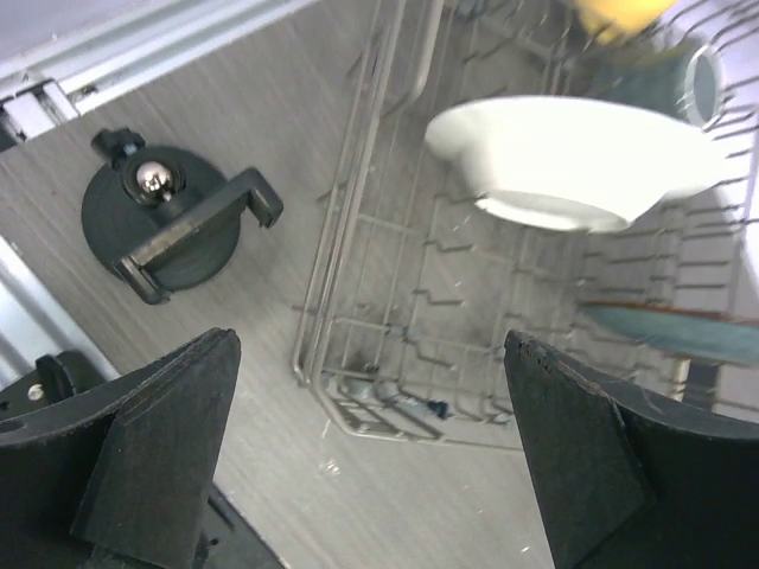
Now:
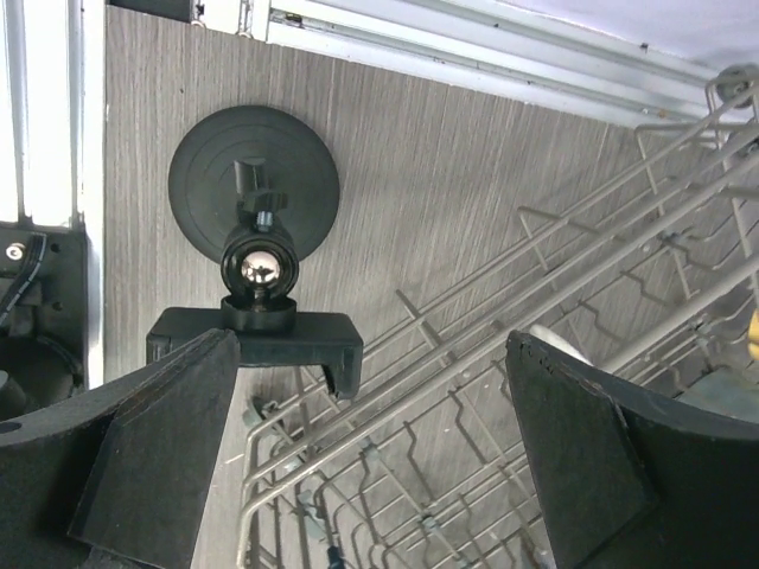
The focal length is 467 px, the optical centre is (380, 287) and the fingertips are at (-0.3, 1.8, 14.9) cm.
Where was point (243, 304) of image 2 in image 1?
[158, 204]
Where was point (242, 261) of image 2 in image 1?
[137, 183]
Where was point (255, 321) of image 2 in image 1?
[174, 207]
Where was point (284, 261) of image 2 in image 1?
[164, 163]
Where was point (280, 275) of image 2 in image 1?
[170, 173]
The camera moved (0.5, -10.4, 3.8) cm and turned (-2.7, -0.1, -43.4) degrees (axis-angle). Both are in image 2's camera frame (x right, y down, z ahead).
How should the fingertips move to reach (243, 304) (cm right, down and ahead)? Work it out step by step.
Same point in image 1: (158, 204)
Lens distortion: small
Corrected for the turn = (158, 204) rotated by (2.7, 0.1, 43.4) degrees = (283, 51)
Shift in y = 51 - 304 = -253 px
Pixels from centre = 51 - 287 = -236 px
Depth = (focal length * move down - pixels from centre * move ahead) / shift = (467 * (-10.4) - (-236) * 3.8) / (-253) = (-4856.8 - (-896.8)) / (-253) = -3960 / (-253) = 15.7 cm
Right of the camera = (x - centre x) * depth / focal length = (243 - 380) * 15.7 / 467 = -4.6 cm
Down from the camera = (y - centre y) * depth / focal length = (304 - 287) * 15.7 / 467 = 0.6 cm
From the fingertips = (right, down, depth) - fingertips = (-4.6, 0.6, 15.7) - (-0.3, 1.8, 14.9) = (-4.3, -1.2, 0.8) cm
If I closed now, would that point be between the fingertips? maybe
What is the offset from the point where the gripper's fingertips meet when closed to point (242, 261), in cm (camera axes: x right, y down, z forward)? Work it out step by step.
Same point in image 1: (137, 183)
Lens distortion: small
Corrected for the turn = (137, 183) rotated by (2.7, 0.1, 43.4) degrees = (282, 20)
Shift in y = 20 - 261 = -241 px
Pixels from centre = 20 - 287 = -267 px
Depth = (focal length * move down - pixels from centre * move ahead) / shift = (467 * (-10.4) - (-267) * 3.8) / (-241) = (-4856.8 - (-1014.6)) / (-241) = -3842.2 / (-241) = 15.9 cm
Right of the camera = (x - centre x) * depth / focal length = (242 - 380) * 15.9 / 467 = -4.7 cm
Down from the camera = (y - centre y) * depth / focal length = (261 - 287) * 15.9 / 467 = -0.9 cm
From the fingertips = (right, down, depth) - fingertips = (-4.7, -0.9, 15.9) - (-0.3, 1.8, 14.9) = (-4.4, -2.7, 1.0) cm
If I closed now, would that point be between the fingertips? no
